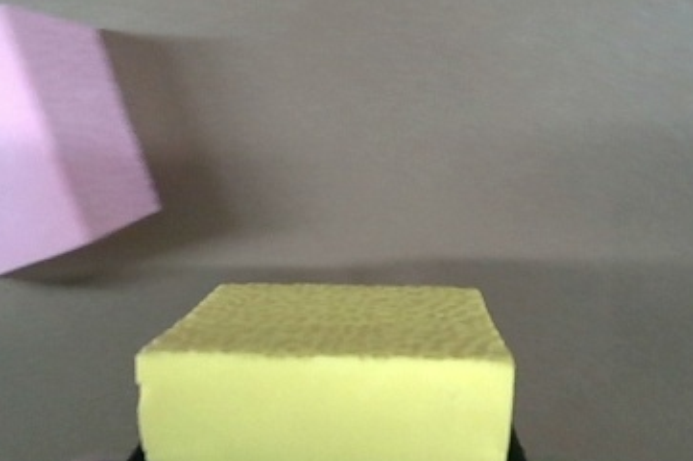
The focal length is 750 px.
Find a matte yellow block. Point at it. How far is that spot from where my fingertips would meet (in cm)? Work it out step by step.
Where the fingertips would meet: pixel (341, 441), depth ≈ 16.4 cm
Matte yellow block: pixel (325, 425), depth ≈ 11.3 cm
Forward = object depth − fingertip depth = 11.3 − 16.4 = -5.1 cm
Right of the fingertips ≈ 0.1 cm
Down from the fingertips ≈ -2.2 cm
Total distance = √(forward² + right² + down²) = √((-5.1)² + 0.1² + (-2.2)²) = 5.6 cm
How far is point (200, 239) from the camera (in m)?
0.232
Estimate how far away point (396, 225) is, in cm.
23.1
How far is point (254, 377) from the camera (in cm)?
11.3
